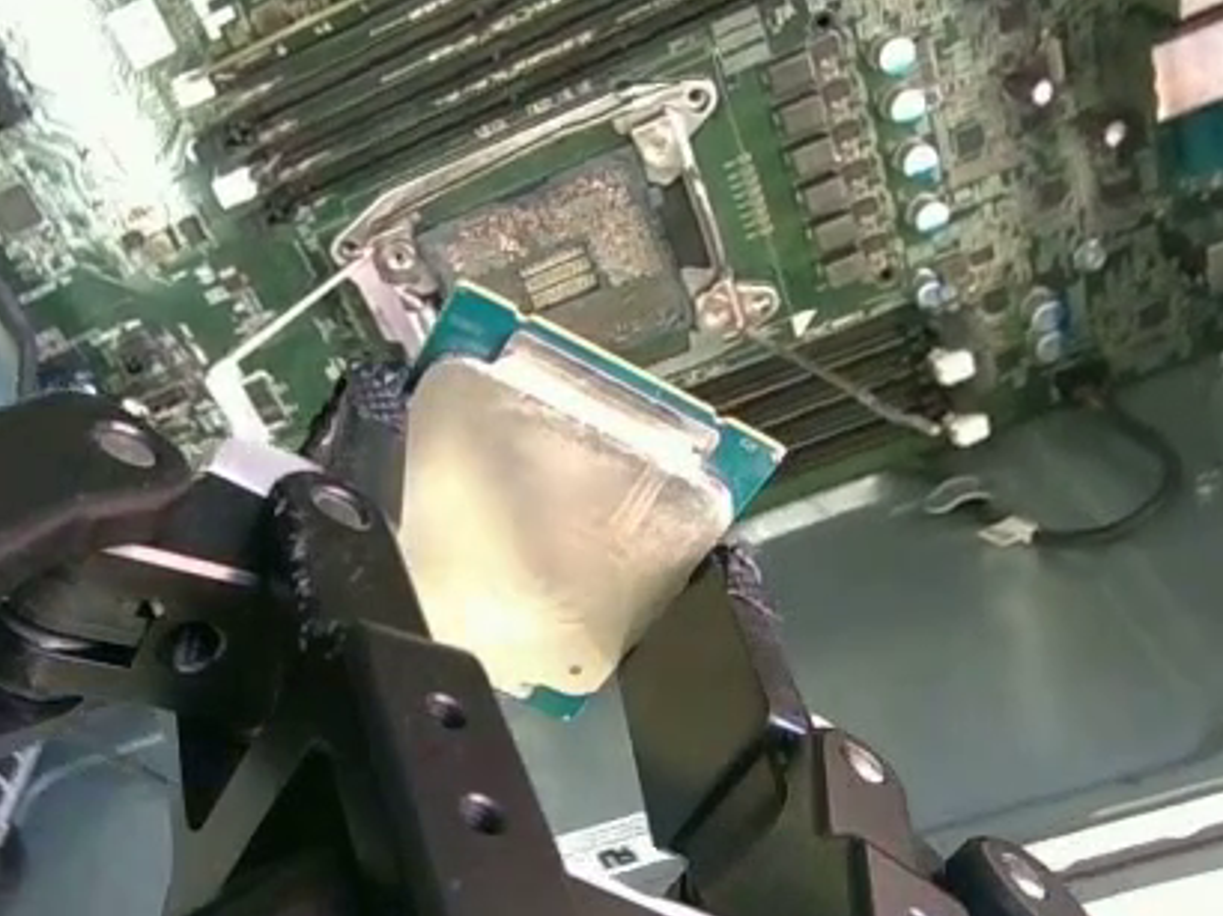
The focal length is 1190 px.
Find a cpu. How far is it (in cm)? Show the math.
Position in the image: (559, 523)
Edge pixels: (403, 439), (680, 587)
Span in pixels = sqrt((680 - 403)^2 + (587 - 439)^2) = 314 px
Actual span ≈ 4.0 cm
Distance = focal length * actual span / span in pixels = 1190 * 4.0 / 314 = 15.2 cm
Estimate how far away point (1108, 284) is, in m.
0.308
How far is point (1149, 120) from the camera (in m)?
0.283
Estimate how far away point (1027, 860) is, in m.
0.115
